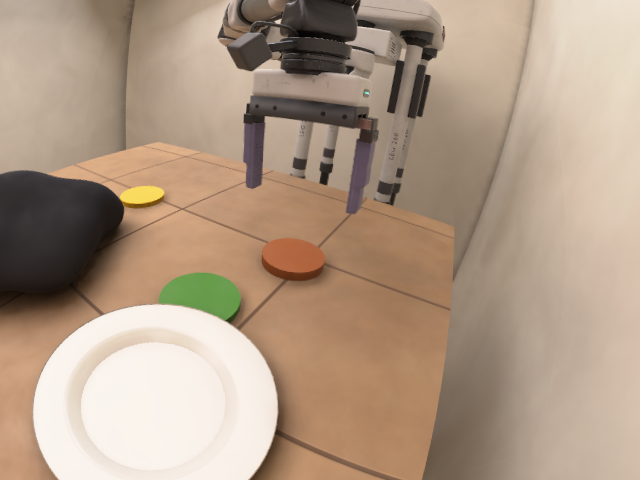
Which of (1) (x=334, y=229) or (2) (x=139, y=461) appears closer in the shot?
(2) (x=139, y=461)

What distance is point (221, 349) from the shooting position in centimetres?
26.9

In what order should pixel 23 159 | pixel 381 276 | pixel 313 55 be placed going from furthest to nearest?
1. pixel 23 159
2. pixel 381 276
3. pixel 313 55

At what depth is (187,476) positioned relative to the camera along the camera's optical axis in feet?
0.52

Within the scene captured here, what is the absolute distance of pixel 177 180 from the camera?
65.4 centimetres

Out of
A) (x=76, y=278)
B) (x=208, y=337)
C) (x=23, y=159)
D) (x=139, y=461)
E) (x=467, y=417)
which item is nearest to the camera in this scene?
(x=139, y=461)

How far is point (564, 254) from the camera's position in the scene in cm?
47.3

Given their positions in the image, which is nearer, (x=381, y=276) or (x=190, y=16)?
(x=381, y=276)

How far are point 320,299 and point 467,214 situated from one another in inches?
53.76

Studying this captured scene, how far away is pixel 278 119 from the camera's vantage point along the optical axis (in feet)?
5.60

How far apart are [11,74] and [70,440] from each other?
8.279ft

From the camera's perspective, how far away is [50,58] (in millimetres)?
1394

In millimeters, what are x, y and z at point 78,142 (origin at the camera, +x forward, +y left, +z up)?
(1945, 1987, 802)

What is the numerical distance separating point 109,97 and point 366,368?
9.484ft

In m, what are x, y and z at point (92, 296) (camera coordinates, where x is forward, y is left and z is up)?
(0.302, 0.273, -0.068)

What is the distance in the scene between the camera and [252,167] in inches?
13.08

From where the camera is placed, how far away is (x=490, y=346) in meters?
0.71

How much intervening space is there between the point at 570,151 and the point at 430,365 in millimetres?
603

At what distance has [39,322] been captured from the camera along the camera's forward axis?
24.2cm

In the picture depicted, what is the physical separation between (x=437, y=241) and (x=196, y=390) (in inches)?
20.01

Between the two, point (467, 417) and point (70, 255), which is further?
point (467, 417)

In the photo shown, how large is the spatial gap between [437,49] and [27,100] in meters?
2.58

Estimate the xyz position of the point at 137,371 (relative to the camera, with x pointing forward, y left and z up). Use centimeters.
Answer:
(23.3, 16.6, -12.0)
